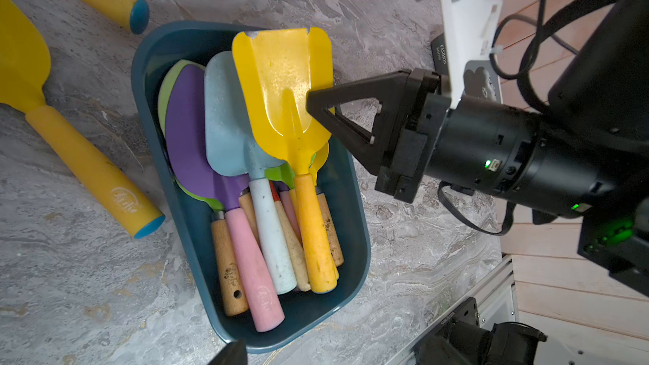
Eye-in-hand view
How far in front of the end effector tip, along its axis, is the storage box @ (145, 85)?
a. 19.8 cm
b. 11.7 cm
b. 11.7 cm
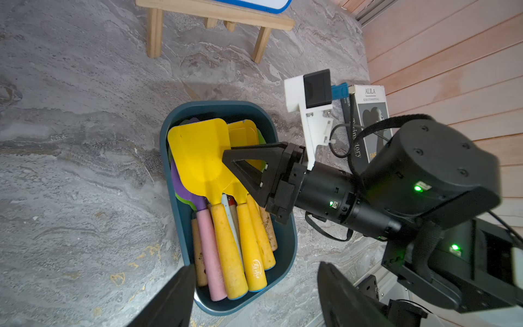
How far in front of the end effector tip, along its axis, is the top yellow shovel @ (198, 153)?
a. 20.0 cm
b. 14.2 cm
b. 14.2 cm
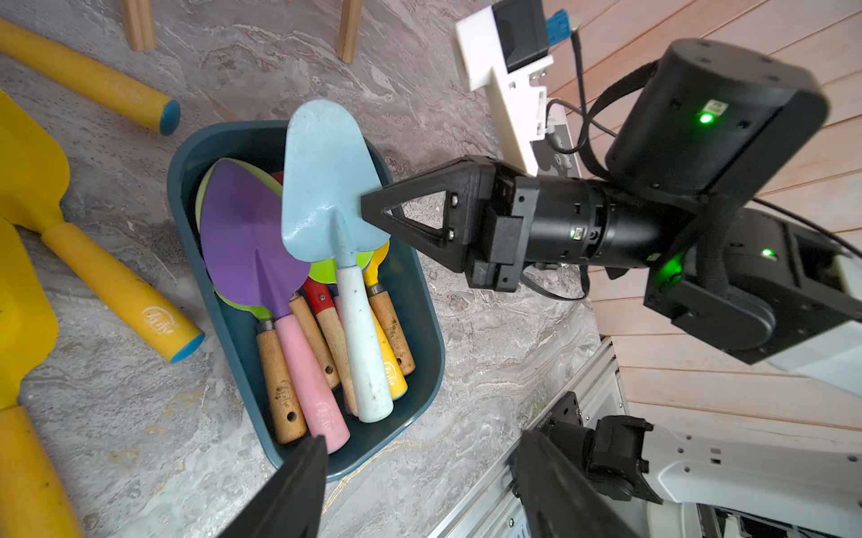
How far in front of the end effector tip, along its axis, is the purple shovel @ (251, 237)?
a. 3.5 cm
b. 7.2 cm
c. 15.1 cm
c. 15.1 cm
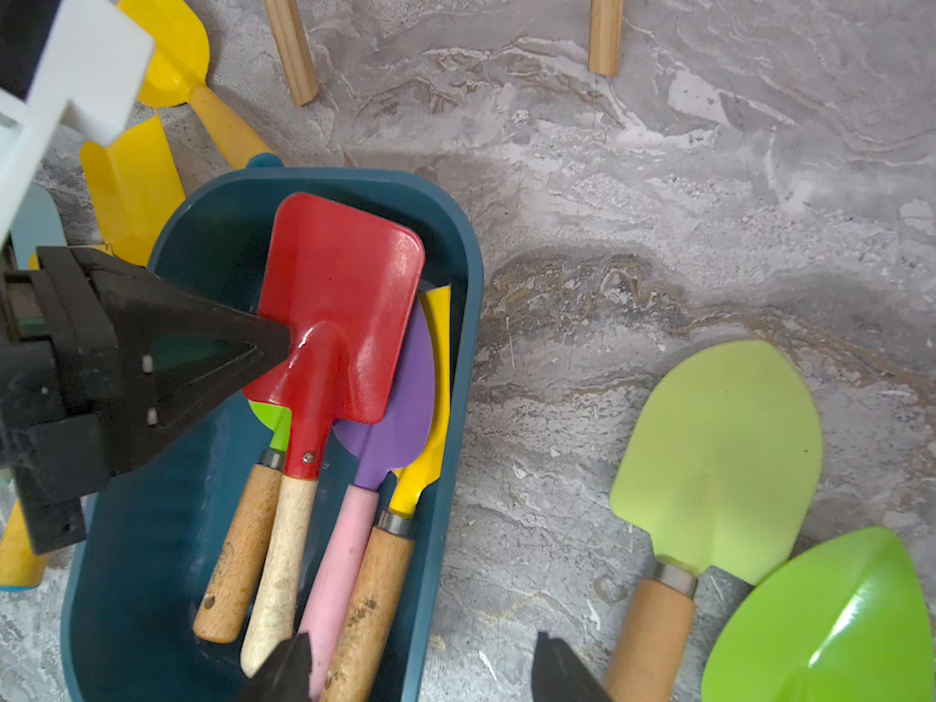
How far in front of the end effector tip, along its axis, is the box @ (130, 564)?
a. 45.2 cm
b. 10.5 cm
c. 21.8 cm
b. 10.5 cm
